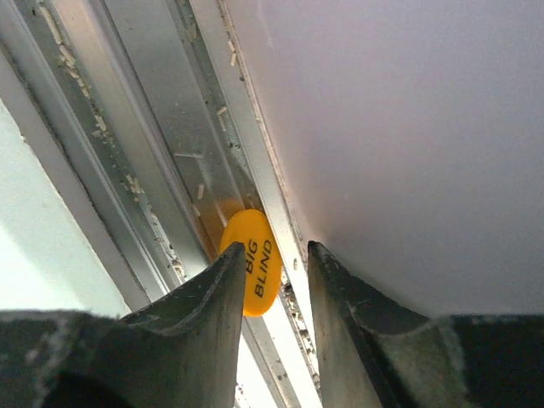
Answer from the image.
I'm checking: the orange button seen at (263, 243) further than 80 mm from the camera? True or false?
True.
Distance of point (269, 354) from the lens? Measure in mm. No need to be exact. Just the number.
202
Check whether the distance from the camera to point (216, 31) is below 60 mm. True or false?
False.
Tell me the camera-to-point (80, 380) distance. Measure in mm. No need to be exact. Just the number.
33
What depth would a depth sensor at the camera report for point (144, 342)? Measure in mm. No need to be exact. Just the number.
44
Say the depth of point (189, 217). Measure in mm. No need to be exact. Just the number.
145
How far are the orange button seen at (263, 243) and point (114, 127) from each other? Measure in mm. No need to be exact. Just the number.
83
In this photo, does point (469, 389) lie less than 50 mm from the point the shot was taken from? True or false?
True.
